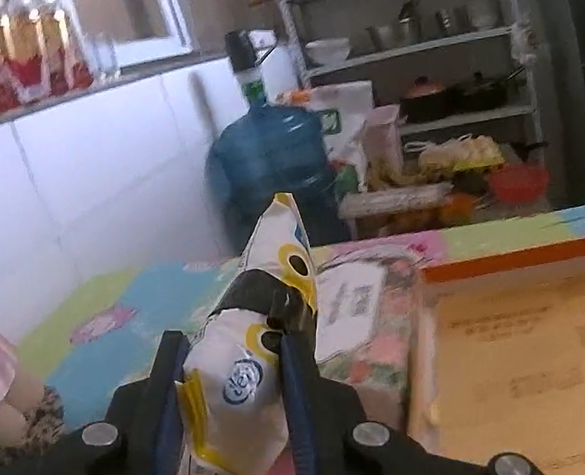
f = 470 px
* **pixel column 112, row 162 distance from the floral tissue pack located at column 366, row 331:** 64.5 centimetres
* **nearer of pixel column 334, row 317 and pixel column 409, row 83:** pixel column 334, row 317
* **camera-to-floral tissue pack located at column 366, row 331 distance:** 26.1 centimetres
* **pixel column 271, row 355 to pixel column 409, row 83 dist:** 218.5 centimetres
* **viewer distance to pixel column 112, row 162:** 76.8 centimetres
